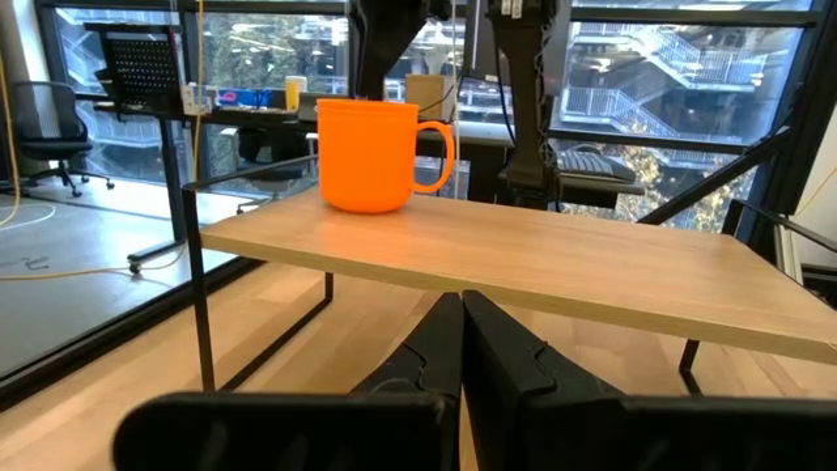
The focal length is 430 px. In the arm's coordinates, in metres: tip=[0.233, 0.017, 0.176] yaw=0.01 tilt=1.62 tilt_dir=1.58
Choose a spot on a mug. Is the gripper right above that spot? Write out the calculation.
Mug: pixel (368, 130)
Going straight down, the gripper lands: below the image
Offset right in the image: about -0.056 m
Offset up in the image: about 0.248 m
Image right, in the arm's axes = (cos(yaw), sin(yaw)) = (cos(0.01), sin(0.01)) = (1.000, 0.010)
Image up, in the arm's axes = (-sin(yaw), cos(yaw)) = (-0.010, 1.000)
Move = offset right * image right + offset up * image up = -0.056 * (1.000, 0.010) + 0.248 * (-0.010, 1.000) = (-0.058, 0.247) m
New position = tip + move = (0.233, 0.017) + (-0.058, 0.247) = (0.175, 0.264) m
Distance to move = sqrt((-0.058)^2 + 0.247^2) = 0.254 m
Lined up (within 0.02 m)? 0.254 >= 0.02, so no
